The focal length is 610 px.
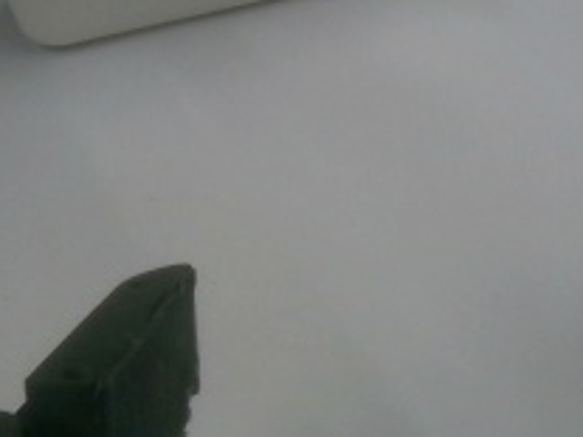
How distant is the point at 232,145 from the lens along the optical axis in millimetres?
279

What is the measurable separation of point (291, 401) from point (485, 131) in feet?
0.53

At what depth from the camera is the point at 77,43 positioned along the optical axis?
34.2 centimetres

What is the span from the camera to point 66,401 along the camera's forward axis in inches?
2.62

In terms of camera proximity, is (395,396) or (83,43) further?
(83,43)

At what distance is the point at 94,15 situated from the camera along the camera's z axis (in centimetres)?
32.7

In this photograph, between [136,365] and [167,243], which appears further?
[167,243]

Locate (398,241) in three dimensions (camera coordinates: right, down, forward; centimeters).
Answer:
(4.2, 0.9, 23.4)

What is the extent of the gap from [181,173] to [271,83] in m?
0.08

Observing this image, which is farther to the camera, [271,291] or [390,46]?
[390,46]

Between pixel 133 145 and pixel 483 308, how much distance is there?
6.56 inches

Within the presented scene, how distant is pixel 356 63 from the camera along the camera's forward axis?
325 millimetres

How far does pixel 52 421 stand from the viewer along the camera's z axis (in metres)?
0.07

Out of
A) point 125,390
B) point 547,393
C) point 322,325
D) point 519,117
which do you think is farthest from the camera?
point 519,117

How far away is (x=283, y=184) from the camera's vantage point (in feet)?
0.85

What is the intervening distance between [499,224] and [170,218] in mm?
131

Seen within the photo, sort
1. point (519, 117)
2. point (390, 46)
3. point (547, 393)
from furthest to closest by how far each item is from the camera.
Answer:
point (390, 46), point (519, 117), point (547, 393)

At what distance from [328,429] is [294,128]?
0.15 metres

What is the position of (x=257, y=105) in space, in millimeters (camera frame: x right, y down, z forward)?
(-15, -53, 299)

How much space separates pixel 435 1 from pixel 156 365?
13.53 inches

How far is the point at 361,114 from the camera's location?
0.962 feet

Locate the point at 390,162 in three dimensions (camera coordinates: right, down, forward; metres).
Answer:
(0.044, -0.024, 0.268)

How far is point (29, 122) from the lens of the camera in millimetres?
294
